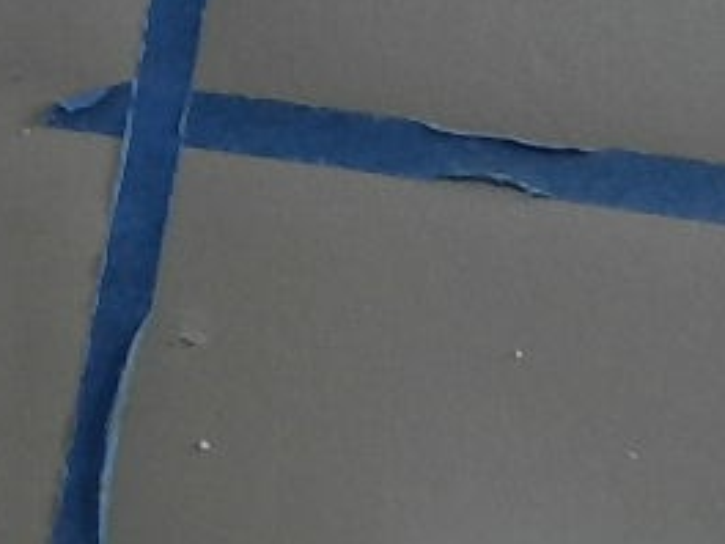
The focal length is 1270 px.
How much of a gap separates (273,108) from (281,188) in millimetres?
14

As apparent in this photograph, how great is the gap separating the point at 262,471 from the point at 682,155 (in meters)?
0.087

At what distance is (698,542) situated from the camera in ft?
0.662

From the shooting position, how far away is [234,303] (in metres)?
0.214

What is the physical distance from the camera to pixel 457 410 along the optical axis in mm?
208

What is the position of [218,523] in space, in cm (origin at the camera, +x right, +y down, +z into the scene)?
(-2.4, 4.1, 21.1)

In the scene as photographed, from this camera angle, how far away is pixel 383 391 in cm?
21.0

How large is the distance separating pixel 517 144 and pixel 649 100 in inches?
0.91

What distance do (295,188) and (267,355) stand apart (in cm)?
2.8

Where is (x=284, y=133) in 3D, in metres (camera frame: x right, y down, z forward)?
(-0.013, -0.023, 0.215)

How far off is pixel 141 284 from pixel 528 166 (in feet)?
0.222

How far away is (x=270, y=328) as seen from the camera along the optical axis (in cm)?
21.3

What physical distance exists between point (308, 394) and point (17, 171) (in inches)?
2.46

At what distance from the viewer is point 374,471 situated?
20.9 cm

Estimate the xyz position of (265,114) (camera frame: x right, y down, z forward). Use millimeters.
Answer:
(-16, -27, 215)

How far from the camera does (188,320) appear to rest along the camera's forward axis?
0.704 feet

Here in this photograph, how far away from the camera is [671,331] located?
0.672ft

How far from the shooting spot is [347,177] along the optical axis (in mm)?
213
